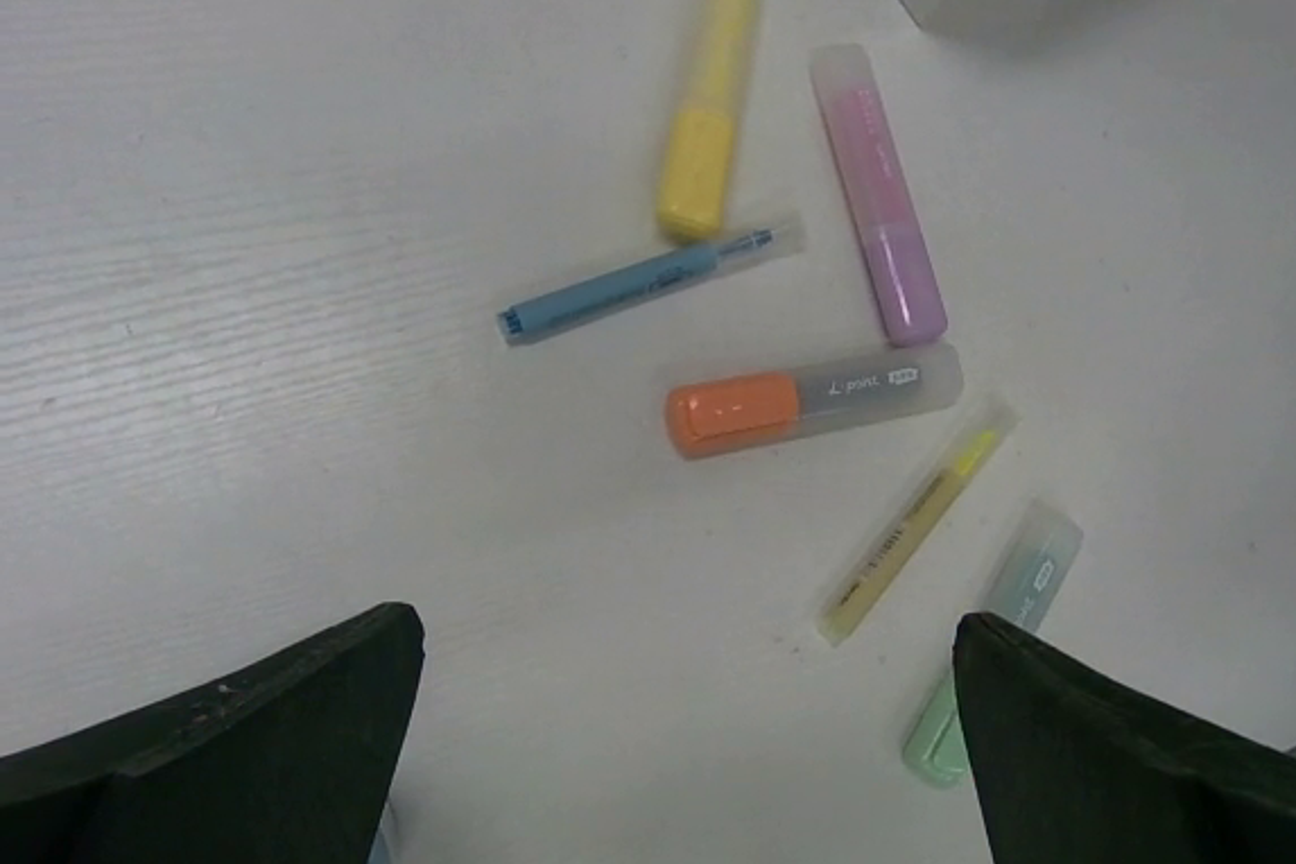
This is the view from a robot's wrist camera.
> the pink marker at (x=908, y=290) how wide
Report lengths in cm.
2.2
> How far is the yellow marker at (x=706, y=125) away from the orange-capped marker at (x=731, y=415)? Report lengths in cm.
10.4
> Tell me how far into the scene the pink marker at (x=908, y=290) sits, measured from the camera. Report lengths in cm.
33.2
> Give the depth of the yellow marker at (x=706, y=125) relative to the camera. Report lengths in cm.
31.1
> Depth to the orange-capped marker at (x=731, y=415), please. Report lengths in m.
0.306
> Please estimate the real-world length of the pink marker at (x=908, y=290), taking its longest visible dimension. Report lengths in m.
0.121
